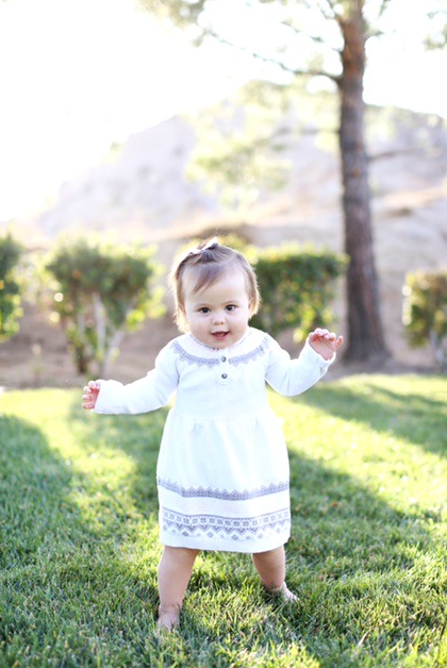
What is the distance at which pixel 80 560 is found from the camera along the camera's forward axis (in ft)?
8.86

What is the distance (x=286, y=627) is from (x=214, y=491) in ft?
1.74

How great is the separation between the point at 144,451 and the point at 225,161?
28.9ft

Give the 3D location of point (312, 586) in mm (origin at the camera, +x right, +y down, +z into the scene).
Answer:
(353, 1003, 2518)

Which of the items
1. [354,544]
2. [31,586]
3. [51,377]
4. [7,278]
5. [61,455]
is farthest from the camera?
[51,377]

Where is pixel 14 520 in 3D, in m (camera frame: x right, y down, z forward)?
(-1.03, 0.92, 3.13)

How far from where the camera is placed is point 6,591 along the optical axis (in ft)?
7.87

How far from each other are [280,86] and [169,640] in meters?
11.3

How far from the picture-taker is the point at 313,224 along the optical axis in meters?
17.4

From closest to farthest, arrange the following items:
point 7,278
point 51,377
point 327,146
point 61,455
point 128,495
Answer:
point 128,495 → point 61,455 → point 7,278 → point 51,377 → point 327,146

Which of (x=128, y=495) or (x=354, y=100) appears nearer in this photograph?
(x=128, y=495)

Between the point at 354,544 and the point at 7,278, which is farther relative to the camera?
the point at 7,278

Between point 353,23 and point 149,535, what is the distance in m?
9.21

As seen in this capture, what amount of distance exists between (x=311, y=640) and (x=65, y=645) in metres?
0.81

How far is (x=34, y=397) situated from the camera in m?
7.03

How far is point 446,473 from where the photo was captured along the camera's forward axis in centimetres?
417

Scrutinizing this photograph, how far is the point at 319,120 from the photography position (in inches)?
548

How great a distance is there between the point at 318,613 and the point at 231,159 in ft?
36.1

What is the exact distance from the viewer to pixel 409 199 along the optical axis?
2216 cm

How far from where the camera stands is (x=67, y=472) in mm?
3987

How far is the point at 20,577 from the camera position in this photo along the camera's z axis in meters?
2.53

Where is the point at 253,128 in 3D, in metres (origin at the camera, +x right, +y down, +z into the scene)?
(0.64, -4.36, 13.47)

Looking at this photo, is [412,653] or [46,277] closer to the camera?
[412,653]
